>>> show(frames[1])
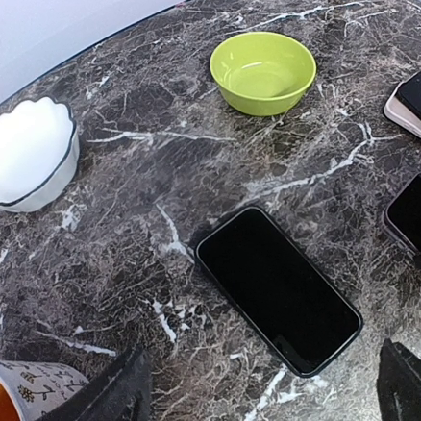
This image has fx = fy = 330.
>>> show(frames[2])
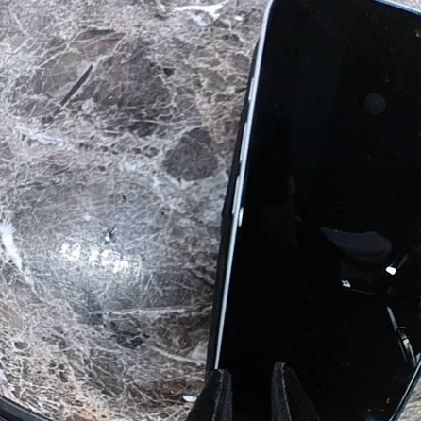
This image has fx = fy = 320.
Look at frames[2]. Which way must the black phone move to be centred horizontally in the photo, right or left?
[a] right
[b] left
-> b
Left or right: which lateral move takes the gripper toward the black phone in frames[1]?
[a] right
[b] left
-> a
